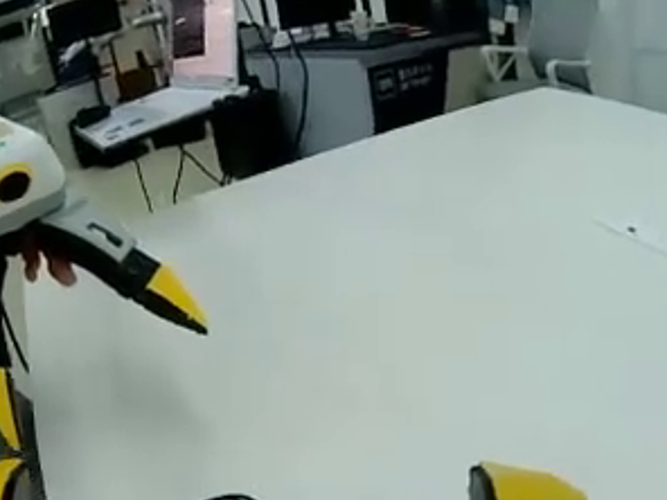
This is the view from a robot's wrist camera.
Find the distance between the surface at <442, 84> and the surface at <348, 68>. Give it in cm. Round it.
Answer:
53
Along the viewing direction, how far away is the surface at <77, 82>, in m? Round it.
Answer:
3.32
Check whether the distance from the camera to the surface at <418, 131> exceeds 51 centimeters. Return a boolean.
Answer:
True
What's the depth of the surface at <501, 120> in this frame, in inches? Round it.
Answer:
33
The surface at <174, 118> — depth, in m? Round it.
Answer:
0.69
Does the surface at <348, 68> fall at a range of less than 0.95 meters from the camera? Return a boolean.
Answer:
False
